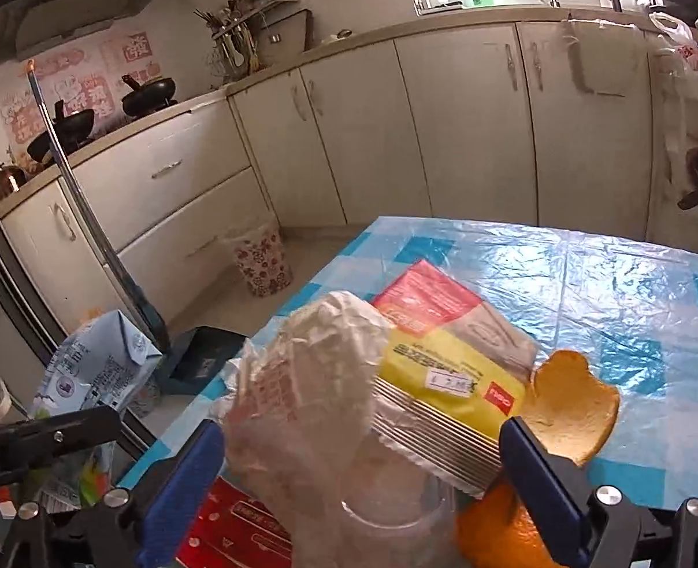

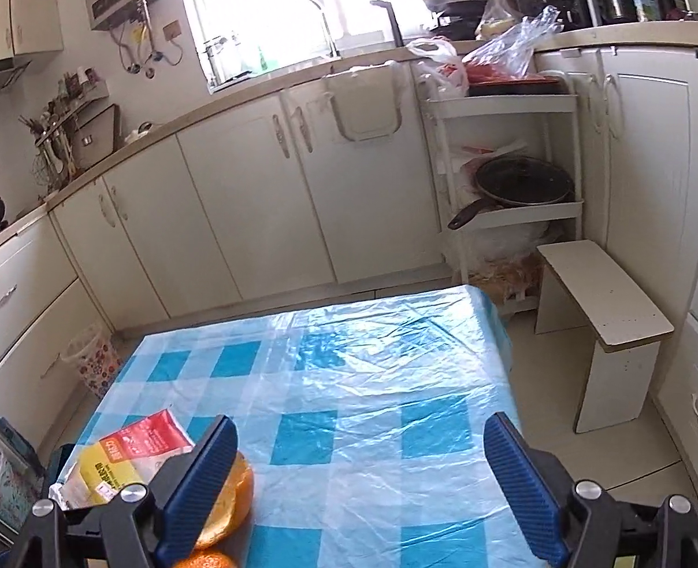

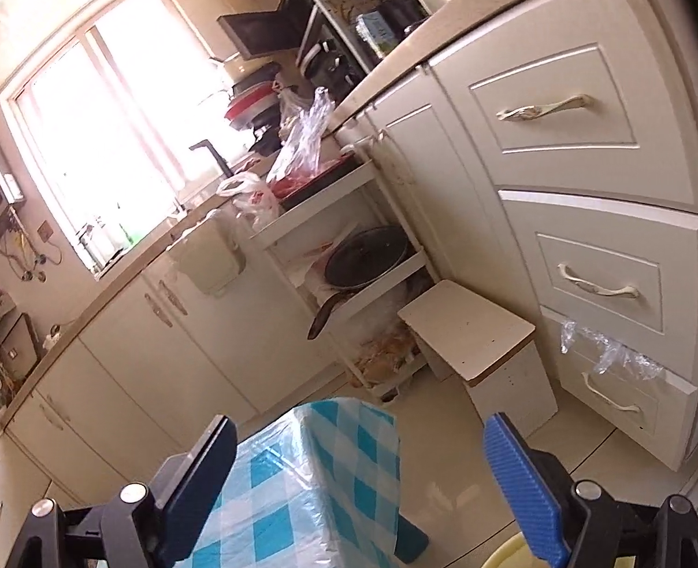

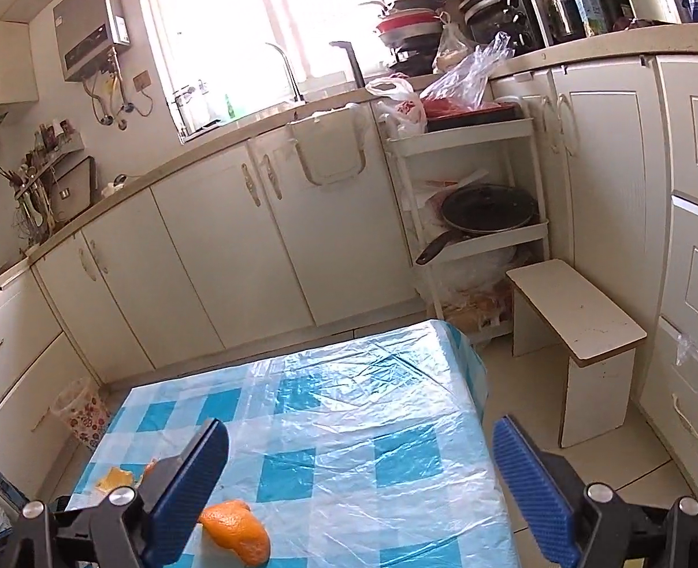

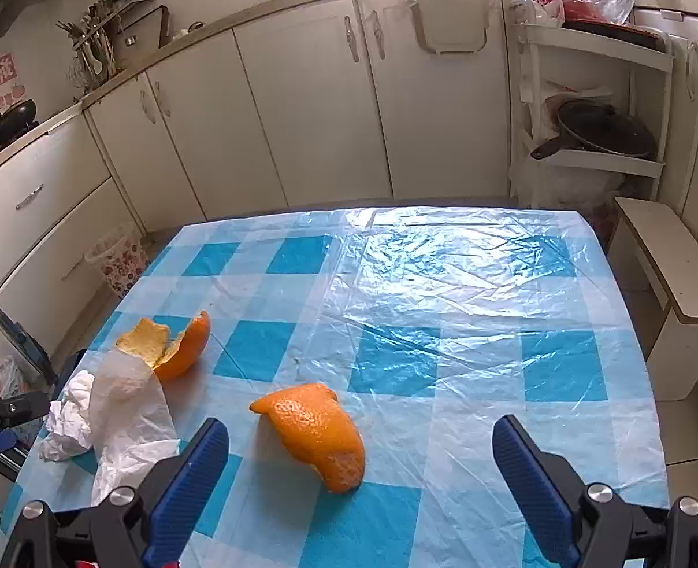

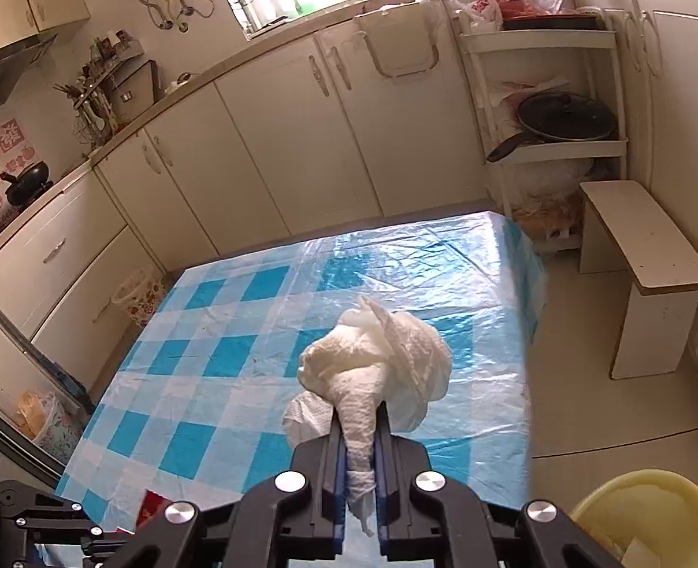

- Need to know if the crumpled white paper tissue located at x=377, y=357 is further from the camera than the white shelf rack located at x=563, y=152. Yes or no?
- no
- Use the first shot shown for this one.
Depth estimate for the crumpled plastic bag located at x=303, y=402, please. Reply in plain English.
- The estimated depth of the crumpled plastic bag located at x=303, y=402 from the camera is 13.4 cm.
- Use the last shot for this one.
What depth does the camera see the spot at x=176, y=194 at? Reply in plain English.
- Seen from the camera, the spot at x=176, y=194 lies at a depth of 130.9 cm.
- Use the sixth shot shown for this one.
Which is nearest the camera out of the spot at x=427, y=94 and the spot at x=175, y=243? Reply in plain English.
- Of the spot at x=427, y=94 and the spot at x=175, y=243, the one in front from the camera's view is the spot at x=427, y=94.
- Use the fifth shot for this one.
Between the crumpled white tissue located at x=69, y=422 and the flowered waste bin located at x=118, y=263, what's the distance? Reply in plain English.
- From the crumpled white tissue located at x=69, y=422 to the flowered waste bin located at x=118, y=263 it is 102.2 cm.
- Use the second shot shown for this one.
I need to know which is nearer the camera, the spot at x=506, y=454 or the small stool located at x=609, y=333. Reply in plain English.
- Of the spot at x=506, y=454 and the small stool located at x=609, y=333, nearest the camera position is the spot at x=506, y=454.
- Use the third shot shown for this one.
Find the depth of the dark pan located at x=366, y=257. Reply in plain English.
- Relative to the camera, the dark pan located at x=366, y=257 sits at a depth of 102.3 cm.
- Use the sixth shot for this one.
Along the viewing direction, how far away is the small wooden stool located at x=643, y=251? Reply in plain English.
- The estimated depth of the small wooden stool located at x=643, y=251 from the camera is 46.7 cm.
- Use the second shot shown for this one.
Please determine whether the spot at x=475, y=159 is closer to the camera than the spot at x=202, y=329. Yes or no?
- no
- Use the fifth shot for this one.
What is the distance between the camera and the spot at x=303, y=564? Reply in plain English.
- The distance between the lens and the spot at x=303, y=564 is 13.8 cm.
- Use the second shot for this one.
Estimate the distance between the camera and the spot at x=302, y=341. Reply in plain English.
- The spot at x=302, y=341 has a depth from the camera of 40.2 cm.
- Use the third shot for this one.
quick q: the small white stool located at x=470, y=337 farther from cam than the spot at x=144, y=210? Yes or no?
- no
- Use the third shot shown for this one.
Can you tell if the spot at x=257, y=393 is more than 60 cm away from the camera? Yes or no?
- yes
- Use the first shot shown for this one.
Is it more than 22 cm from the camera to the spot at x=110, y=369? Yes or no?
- no
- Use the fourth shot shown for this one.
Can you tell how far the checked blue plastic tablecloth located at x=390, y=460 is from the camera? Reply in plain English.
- The camera is separated from the checked blue plastic tablecloth located at x=390, y=460 by 27.2 cm.
